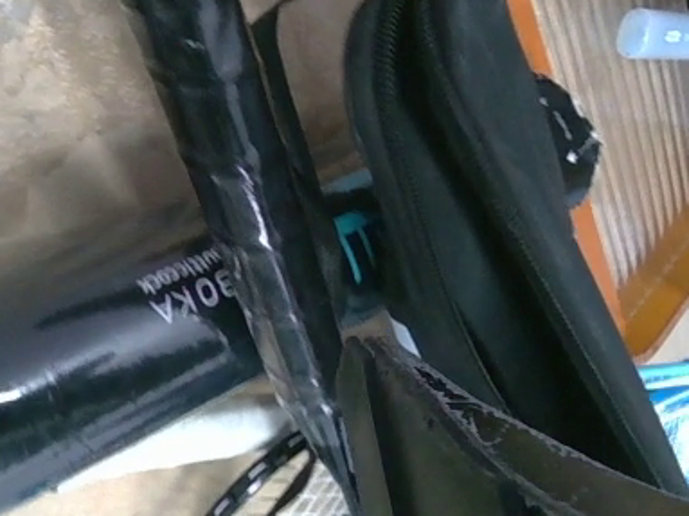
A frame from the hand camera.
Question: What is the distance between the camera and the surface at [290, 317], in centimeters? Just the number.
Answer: 21.2

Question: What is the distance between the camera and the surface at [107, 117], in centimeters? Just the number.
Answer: 24.5

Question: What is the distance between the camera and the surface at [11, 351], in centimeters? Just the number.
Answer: 19.2

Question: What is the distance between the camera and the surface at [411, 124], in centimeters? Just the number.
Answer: 20.4

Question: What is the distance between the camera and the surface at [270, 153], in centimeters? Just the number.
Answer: 18.8

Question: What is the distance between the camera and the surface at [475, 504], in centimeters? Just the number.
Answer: 9.2

